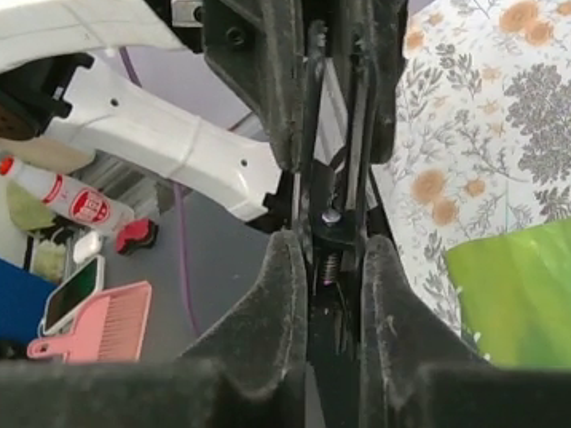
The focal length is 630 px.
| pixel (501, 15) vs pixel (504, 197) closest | pixel (504, 197) |
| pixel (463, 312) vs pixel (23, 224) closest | pixel (463, 312) |
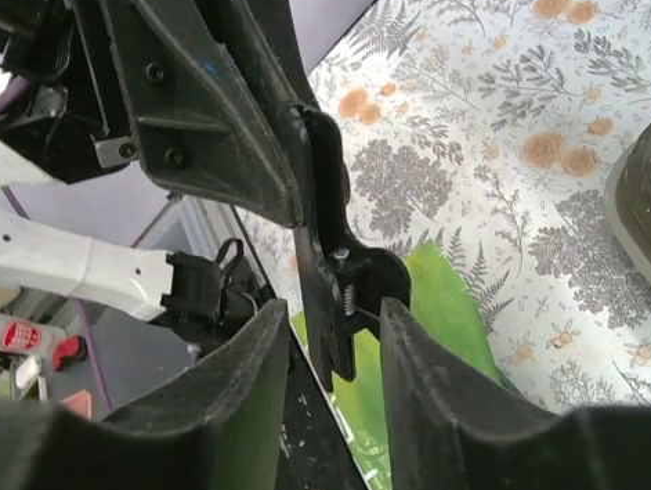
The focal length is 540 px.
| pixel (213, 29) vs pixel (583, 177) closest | pixel (213, 29) |
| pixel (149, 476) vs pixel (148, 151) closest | pixel (149, 476) |
